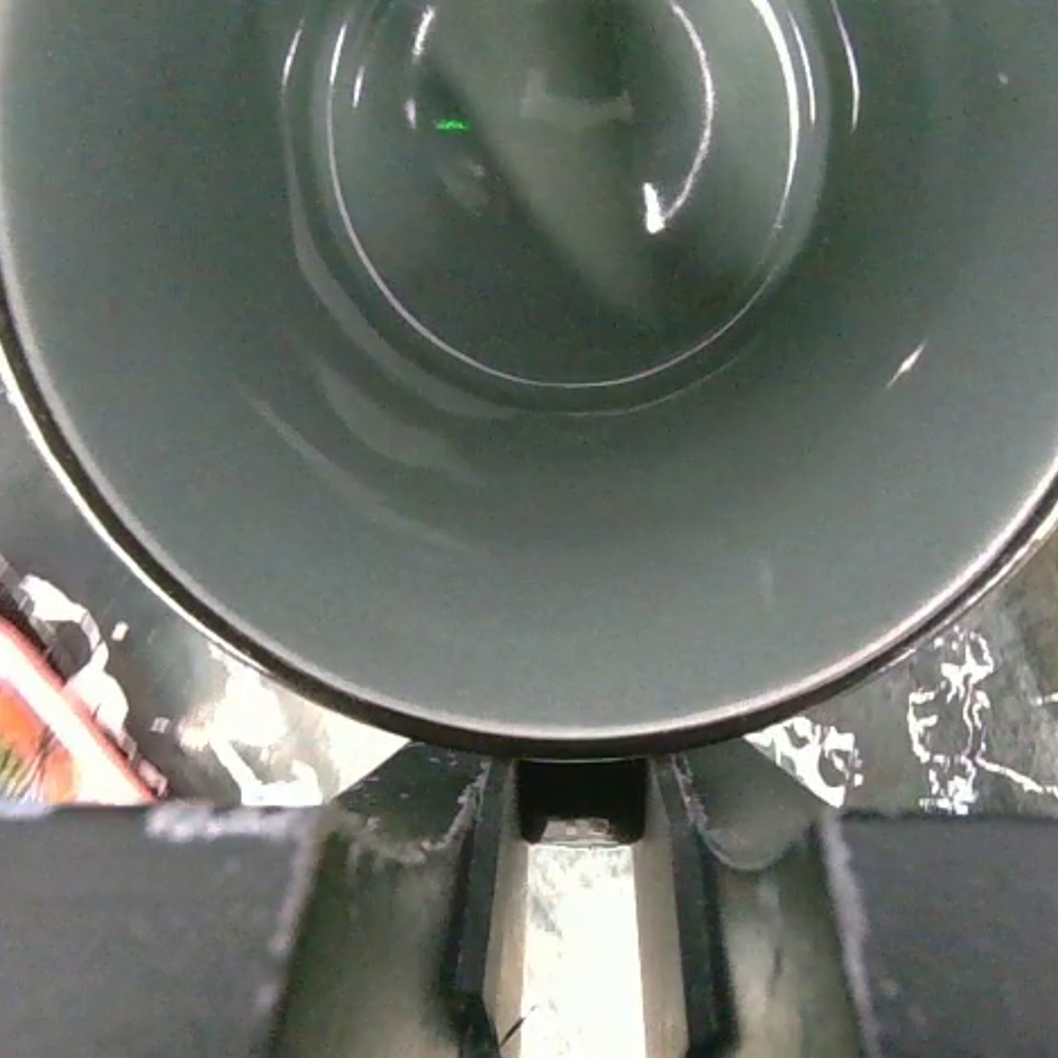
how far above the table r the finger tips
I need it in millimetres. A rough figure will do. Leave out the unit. 75
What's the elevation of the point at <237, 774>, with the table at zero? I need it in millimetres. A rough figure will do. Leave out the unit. 0
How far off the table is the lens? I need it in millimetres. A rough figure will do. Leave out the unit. 207
